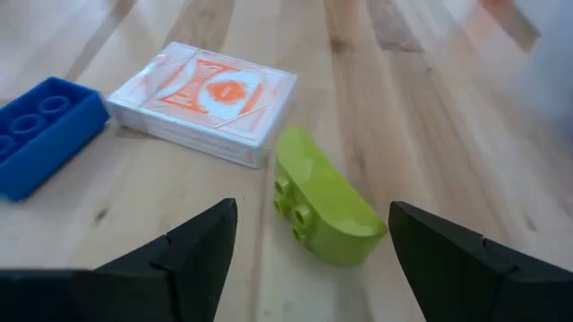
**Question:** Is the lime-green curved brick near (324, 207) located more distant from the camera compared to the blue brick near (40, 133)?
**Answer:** no

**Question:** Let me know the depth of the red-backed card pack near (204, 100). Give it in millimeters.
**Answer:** 165 mm

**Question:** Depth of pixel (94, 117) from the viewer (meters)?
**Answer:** 0.160 m

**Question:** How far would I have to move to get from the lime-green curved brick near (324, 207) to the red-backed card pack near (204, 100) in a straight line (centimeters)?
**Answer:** 9.7 cm

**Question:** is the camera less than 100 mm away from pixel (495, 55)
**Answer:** no

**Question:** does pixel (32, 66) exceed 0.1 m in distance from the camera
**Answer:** yes

